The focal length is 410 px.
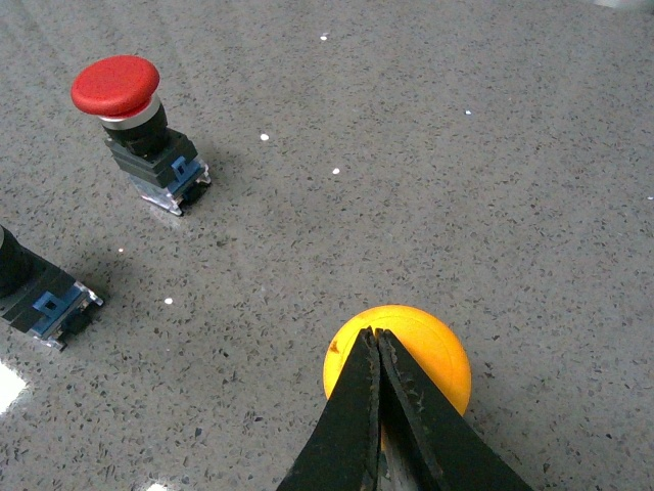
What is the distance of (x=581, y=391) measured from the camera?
0.173m

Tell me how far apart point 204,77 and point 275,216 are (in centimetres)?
14.5

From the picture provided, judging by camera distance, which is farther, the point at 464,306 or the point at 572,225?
the point at 572,225

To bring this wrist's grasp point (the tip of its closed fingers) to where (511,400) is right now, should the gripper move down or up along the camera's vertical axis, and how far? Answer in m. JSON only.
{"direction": "down", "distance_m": 0.042}

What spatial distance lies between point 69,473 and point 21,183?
182 mm

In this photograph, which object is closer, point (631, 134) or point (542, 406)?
point (542, 406)

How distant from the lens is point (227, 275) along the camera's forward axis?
0.211 m

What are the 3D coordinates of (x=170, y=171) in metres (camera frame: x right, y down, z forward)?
(-0.081, -0.040, 0.208)

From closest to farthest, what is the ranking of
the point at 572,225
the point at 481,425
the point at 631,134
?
the point at 481,425, the point at 572,225, the point at 631,134

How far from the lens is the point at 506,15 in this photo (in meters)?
0.325

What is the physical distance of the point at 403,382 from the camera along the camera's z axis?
7.7 cm

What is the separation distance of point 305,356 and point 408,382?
0.115 meters

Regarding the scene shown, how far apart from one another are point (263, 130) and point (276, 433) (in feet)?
0.608

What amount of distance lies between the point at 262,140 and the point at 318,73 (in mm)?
77

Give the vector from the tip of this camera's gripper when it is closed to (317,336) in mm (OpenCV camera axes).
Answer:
(-13, 18, 92)

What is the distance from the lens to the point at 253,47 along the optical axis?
1.048 feet

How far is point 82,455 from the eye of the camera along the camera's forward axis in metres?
0.169

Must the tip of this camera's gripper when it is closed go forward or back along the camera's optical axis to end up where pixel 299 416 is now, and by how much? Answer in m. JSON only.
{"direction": "forward", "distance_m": 0.073}

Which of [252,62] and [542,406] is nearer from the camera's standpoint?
[542,406]

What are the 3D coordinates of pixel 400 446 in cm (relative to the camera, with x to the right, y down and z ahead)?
(1.3, 3.6, 7.5)

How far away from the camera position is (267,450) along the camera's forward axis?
0.167m

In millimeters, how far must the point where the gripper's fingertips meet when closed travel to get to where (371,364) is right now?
18

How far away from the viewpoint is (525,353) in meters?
0.183

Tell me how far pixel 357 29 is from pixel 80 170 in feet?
0.762

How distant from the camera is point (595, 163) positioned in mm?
240

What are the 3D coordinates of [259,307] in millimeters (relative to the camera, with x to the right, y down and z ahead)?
(-34, 28, 201)

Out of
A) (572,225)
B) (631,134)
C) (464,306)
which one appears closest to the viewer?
(464,306)
